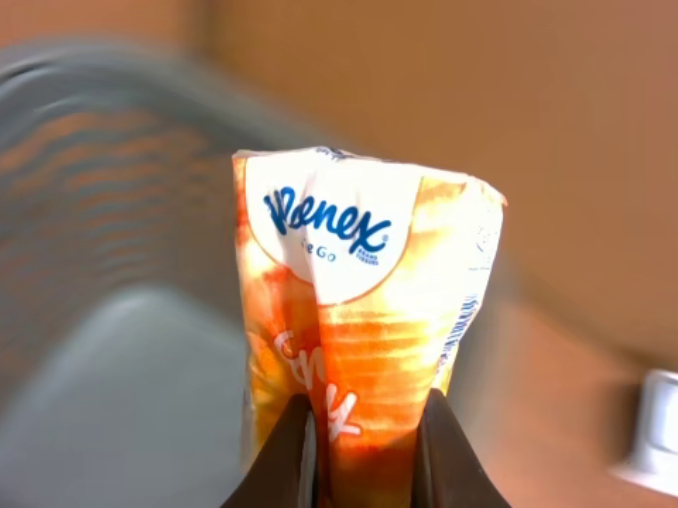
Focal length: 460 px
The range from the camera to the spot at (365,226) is 7.8 cm.
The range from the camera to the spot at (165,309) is 45.3 cm.
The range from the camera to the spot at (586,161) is 45.8 cm.
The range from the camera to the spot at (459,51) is 44.7 cm.
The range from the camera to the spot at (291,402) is 8.1 cm.
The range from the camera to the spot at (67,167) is 30.6 cm.
